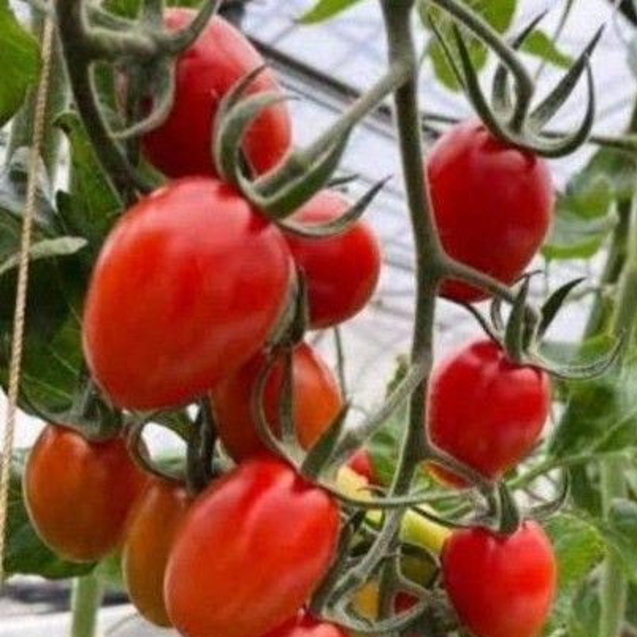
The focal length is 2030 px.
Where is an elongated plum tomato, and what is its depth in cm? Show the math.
Position in the image: (181, 293)
Endpoints: (114, 403), (243, 198)
Span in pixels = sqrt((243 - 114)**2 + (403 - 198)**2) = 242 px
Physical span ~ 4.3 cm
Distance from the camera = focal length * physical span / span in pixels = 2030 * 4.3 / 242 = 36.1 cm
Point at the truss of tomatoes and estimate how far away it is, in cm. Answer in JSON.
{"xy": [265, 511], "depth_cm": 38.0}
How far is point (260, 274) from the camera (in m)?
0.358
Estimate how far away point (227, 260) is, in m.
0.356
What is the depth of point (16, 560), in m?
0.474
